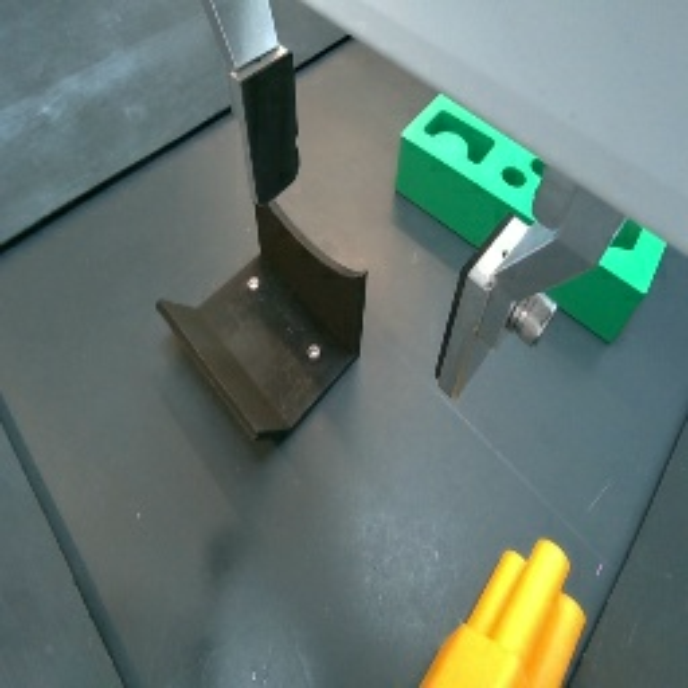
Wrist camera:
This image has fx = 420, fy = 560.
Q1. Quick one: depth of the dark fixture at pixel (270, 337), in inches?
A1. 13.5 in

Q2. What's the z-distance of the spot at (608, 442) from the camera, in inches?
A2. 12.4 in

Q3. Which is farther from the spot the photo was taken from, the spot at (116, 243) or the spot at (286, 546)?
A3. the spot at (116, 243)

